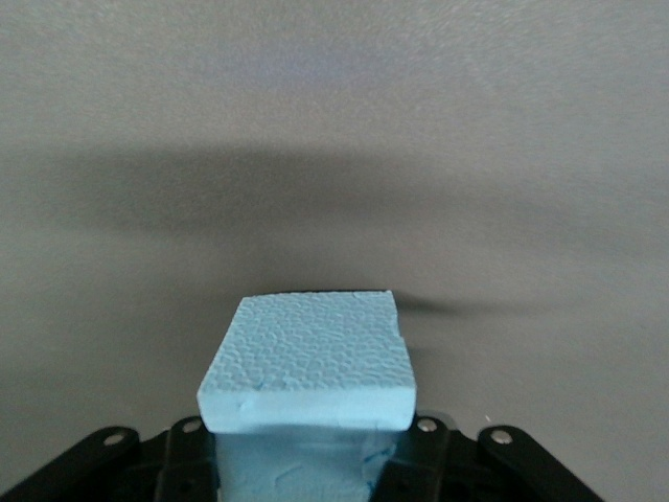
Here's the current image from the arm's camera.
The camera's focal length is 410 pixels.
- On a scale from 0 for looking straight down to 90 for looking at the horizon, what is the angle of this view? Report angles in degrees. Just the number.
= 21
